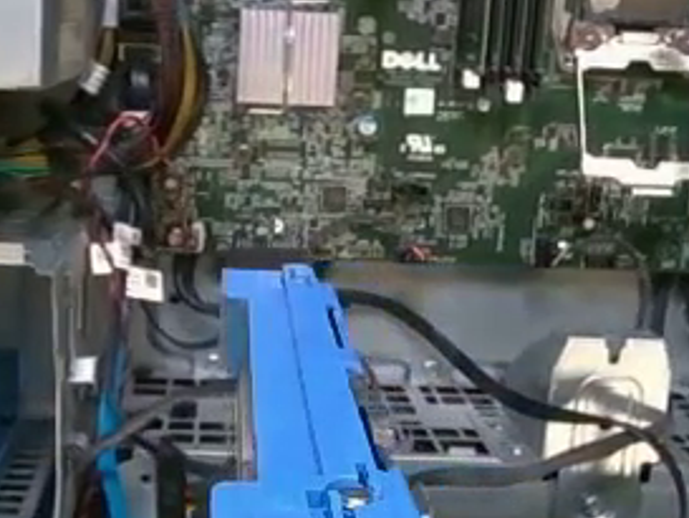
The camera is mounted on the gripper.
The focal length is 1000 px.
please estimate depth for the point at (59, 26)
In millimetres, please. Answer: 335 millimetres.
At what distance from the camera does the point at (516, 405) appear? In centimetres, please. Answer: 42.9 centimetres.
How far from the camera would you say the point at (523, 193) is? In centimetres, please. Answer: 48.6 centimetres.
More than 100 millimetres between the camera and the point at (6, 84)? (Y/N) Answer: Y.
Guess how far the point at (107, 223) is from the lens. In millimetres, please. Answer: 411 millimetres.
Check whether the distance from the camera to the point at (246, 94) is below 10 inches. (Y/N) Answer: N.
